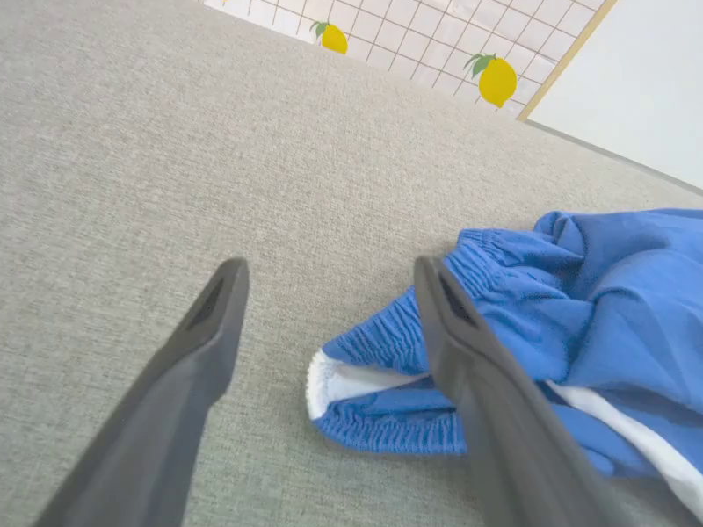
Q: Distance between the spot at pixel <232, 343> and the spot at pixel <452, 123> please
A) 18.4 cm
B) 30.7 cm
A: B
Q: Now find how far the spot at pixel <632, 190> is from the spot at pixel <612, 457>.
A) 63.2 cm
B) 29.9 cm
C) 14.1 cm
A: B
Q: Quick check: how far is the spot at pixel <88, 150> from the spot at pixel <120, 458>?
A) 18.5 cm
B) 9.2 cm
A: A
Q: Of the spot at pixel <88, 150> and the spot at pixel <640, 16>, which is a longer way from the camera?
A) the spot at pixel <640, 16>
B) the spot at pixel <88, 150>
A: A
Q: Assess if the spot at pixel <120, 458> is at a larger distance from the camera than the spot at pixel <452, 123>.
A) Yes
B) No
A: B
